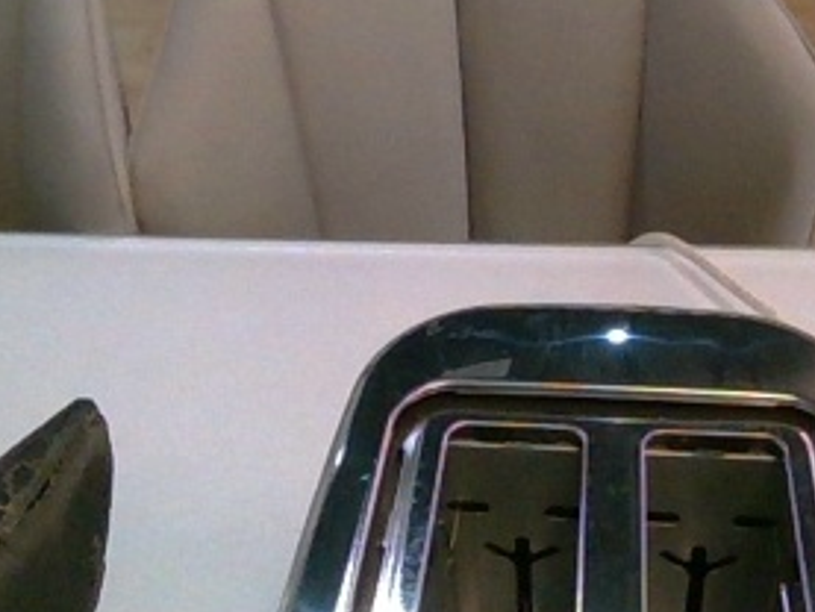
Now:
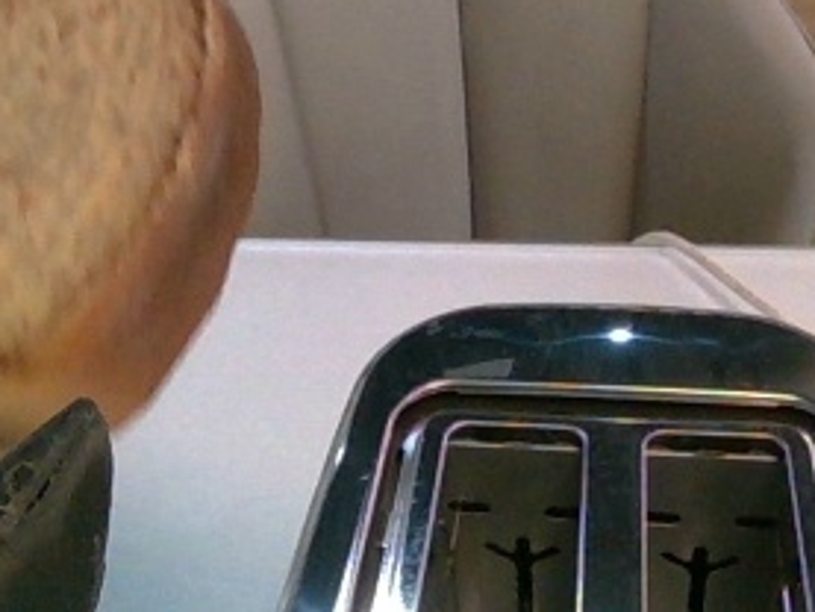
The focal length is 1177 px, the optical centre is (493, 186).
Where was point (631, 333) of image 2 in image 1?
[628, 334]
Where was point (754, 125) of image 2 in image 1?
[751, 126]
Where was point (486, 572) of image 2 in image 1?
[485, 571]
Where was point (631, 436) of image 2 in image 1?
[629, 437]
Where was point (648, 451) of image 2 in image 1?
[647, 451]
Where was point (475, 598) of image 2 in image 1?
[474, 598]
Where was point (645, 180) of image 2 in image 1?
[642, 181]
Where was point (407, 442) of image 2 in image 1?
[407, 443]
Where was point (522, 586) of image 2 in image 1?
[521, 586]
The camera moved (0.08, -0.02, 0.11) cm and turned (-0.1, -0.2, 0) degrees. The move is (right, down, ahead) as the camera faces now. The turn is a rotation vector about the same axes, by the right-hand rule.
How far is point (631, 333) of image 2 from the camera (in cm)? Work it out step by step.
In image 1: (628, 334)
Lens distortion: small
With the camera's turn undone = (628, 334) rotated by (0.1, 0.2, 0) degrees = (632, 332)
Disparity in x = 632 - 631 = 1 px, too small to triangulate
Depth: about 33.5 cm
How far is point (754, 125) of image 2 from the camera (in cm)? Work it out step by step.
In image 1: (751, 126)
Lens distortion: small
With the camera's turn undone = (751, 126) rotated by (0.1, 0.2, 0) degrees = (755, 124)
Disparity in x = 755 - 754 = 1 px, too small to triangulate
Depth: about 83.5 cm
